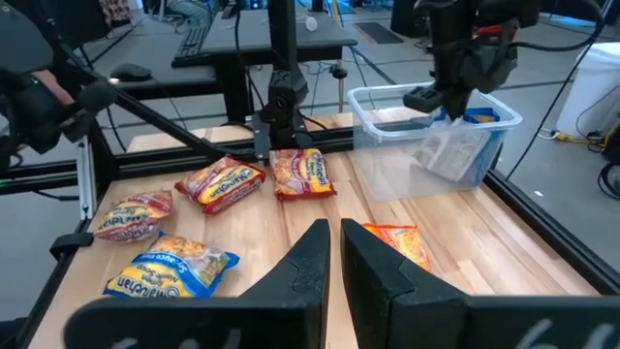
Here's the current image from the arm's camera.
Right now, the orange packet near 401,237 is 37.8cm from the gripper tips.
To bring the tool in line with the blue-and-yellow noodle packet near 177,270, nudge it left.
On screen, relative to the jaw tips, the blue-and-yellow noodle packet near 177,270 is lower.
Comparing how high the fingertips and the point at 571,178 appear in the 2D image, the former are lower.
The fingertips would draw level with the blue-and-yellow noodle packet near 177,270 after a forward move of 24.3cm.
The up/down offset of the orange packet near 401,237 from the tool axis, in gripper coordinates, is 18.9cm down.
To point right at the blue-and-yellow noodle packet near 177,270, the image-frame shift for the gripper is down.
